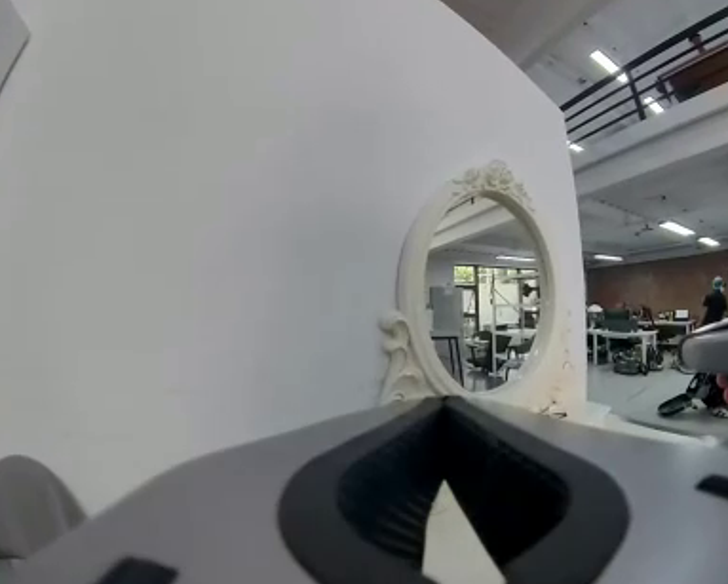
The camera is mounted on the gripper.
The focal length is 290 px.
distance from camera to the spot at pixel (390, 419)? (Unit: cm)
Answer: About 9.3 cm.
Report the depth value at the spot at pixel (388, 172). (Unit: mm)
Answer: About 676 mm.
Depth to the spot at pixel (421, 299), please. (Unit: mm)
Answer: About 659 mm.
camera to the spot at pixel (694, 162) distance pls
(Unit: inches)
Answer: About 52.9 in.
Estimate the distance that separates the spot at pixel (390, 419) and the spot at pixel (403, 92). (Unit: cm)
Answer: About 85.6 cm.
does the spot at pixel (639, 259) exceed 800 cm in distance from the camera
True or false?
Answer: False.
